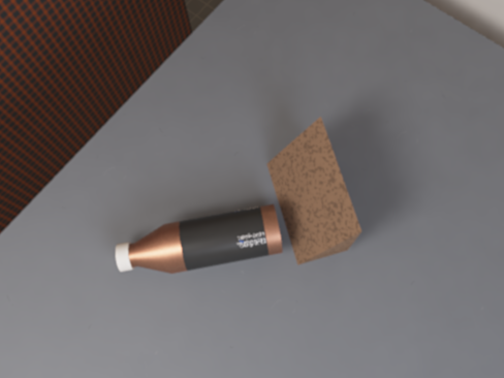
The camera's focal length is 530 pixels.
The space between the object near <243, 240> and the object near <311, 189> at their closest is 1.1cm.
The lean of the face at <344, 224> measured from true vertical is 31°.
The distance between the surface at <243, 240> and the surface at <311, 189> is 9.1cm.
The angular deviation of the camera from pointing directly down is 17°.
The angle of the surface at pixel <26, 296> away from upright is 90°.
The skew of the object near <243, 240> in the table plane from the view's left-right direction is 10°.
